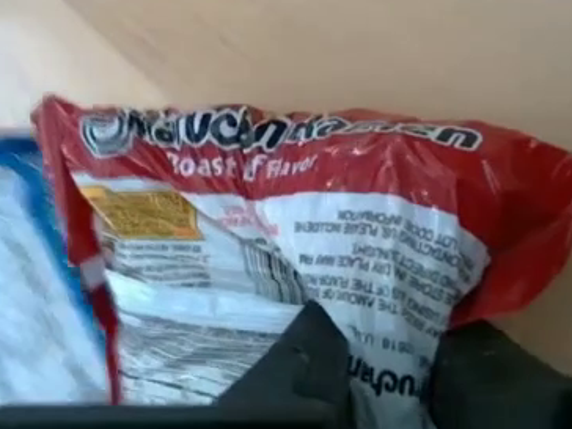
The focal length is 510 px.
Length of the straight line joining pixel column 13, row 208 and the red-and-white crinkly plastic noodle packet at column 305, row 260? A rough figure will do. Write numbers in words.
Answer: sixteen centimetres
Pixel column 332, row 98 or the red-and-white crinkly plastic noodle packet at column 305, row 260, which one's closer?
Answer: the red-and-white crinkly plastic noodle packet at column 305, row 260
I want to know how far pixel column 384, row 335 is from the camera. A rough figure will do. Write numbers in words.
Answer: eight centimetres
Could you estimate how far pixel column 368, row 291 is from the camera? A rough figure will do. Write numbers in words.
Answer: eight centimetres
How far are pixel column 368, row 291 and pixel column 19, row 368 from each other? A rough figure will do. Write numbers in words.
Answer: eighteen centimetres
What is the true 3D distance from pixel column 436, row 11 to pixel column 2, row 349? A rough figure will do. Write numbers in words.
Answer: twenty centimetres
